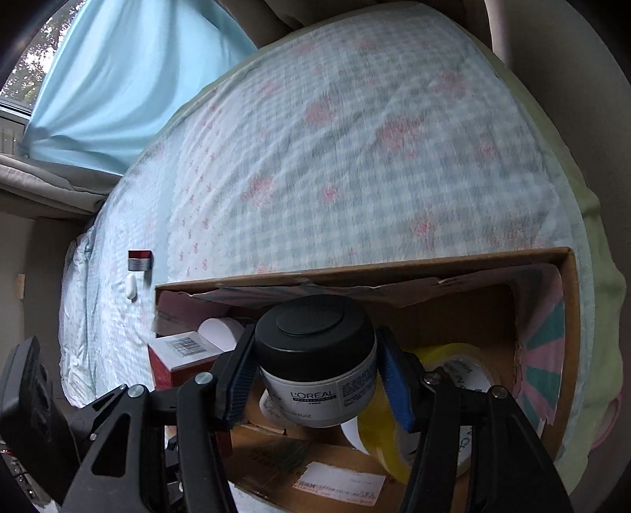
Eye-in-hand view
The surface at [280, 446] has a depth from the camera of 187mm.
Relative to the camera, the surface at [149, 257] sits at a depth of 406mm.
The camera's distance to the surface at [139, 155] comes out to 566mm.
